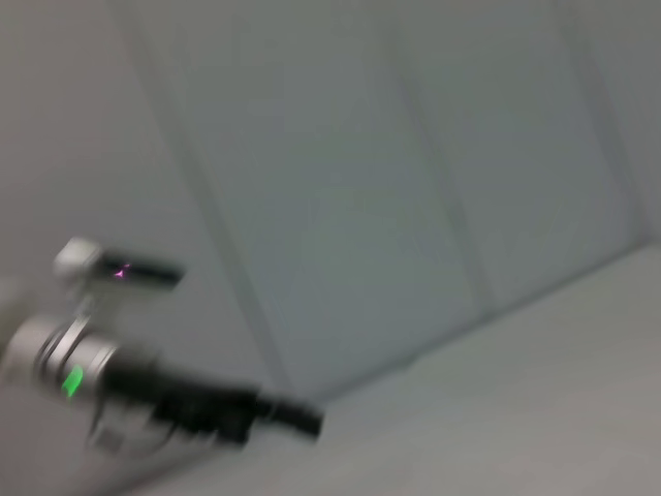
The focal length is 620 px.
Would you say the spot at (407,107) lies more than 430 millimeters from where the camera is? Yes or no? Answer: yes
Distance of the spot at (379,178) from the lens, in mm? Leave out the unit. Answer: 1039
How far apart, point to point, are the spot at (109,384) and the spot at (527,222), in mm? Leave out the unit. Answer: 827
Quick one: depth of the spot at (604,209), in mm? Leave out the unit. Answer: 1216
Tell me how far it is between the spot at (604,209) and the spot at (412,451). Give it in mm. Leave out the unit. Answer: 704
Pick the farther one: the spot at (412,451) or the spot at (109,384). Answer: spot at (412,451)
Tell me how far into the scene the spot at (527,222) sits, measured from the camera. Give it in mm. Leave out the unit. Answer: 1151
